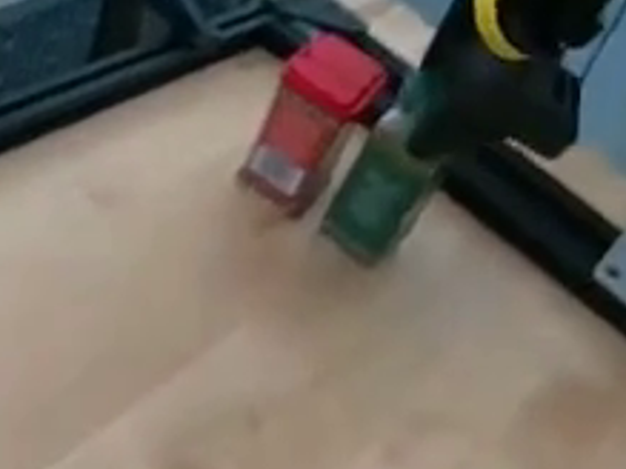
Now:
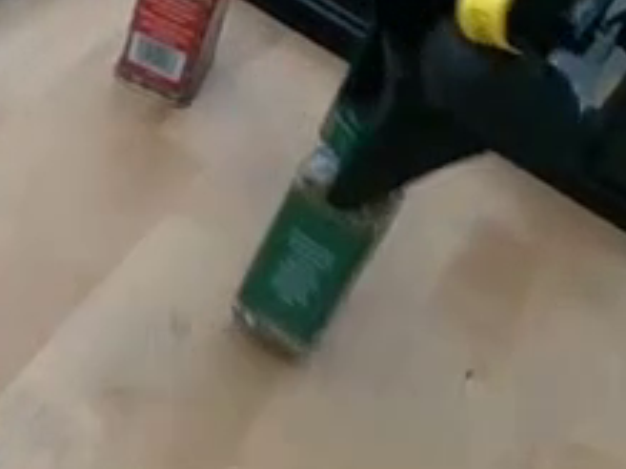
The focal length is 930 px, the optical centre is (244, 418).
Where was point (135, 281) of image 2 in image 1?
[218, 369]
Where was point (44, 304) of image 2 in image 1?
[129, 375]
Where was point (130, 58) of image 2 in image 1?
[251, 166]
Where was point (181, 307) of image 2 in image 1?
[257, 400]
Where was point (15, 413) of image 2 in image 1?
out of view
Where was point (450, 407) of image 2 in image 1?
out of view
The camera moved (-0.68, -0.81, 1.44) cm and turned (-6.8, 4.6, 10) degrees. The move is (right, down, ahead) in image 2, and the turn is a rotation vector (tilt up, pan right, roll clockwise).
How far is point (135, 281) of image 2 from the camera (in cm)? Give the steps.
Same point in image 1: (218, 369)
Lens distortion: small
With the camera's turn undone = (218, 369) rotated by (6.8, -4.6, -10) degrees = (124, 269)
Shift in y = 269 - 281 = -12 px
Pixels from centre = 269 - 418 = -149 px
Depth = (focal length · move down - pixels from centre · move ahead) / shift = (930 · (-0.81) - (-149) · 1.44) / (-12) = (-753.3 - (-214.56)) / (-12) = -538.74 / (-12) = 44.9 cm
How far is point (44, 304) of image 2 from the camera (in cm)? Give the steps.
Same point in image 1: (129, 375)
Lens distortion: small
With the camera's turn undone = (129, 375) rotated by (6.8, -4.6, -10) degrees = (35, 290)
Shift in y = 290 - 304 = -14 px
Pixels from centre = 290 - 418 = -128 px
Depth = (focal length · move down - pixels from centre · move ahead) / shift = (930 · (-0.81) - (-128) · 1.44) / (-14) = (-753.3 - (-184.32)) / (-14) = -568.98 / (-14) = 40.6 cm
